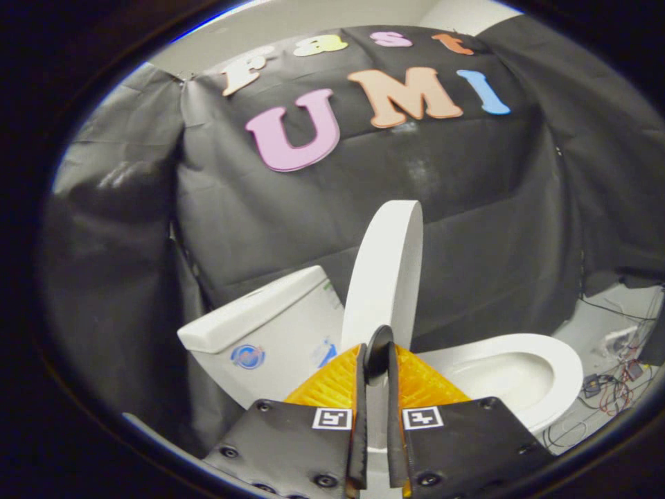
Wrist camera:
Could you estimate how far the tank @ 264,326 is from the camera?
Around 30.2 cm.

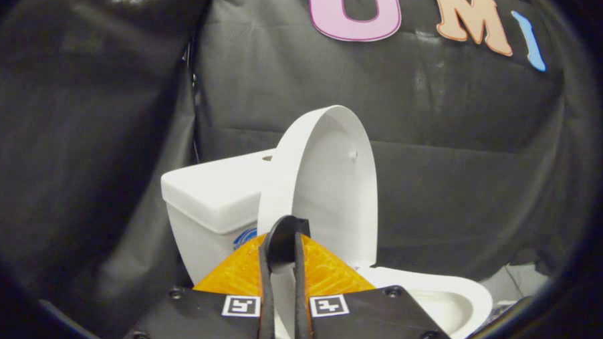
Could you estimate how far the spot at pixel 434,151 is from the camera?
Around 56.9 cm.

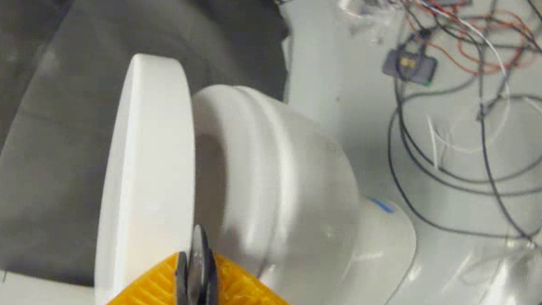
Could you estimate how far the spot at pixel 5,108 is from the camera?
Around 48.9 cm.

